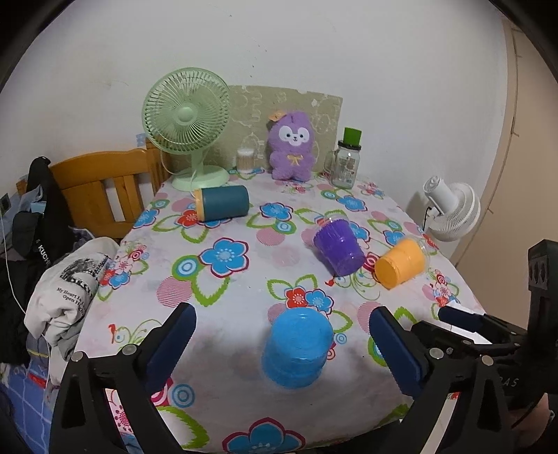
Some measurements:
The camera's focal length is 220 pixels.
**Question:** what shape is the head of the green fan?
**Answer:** the green fan's head is round.

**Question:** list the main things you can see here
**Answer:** cups, fans, plush toy, jar, wooden chair, tablecloth, robot gripper

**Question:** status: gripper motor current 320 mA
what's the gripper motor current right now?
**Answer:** the gripper motor current is 320 mA.

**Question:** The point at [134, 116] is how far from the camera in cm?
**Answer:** 49.0 centimeters

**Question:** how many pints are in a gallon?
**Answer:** 8 pints

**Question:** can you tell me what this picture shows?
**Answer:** a table with a flowery cloth holds several colored cups, a purple plush toy, a jar and a green fan, with black gripper fingers in the foreground.

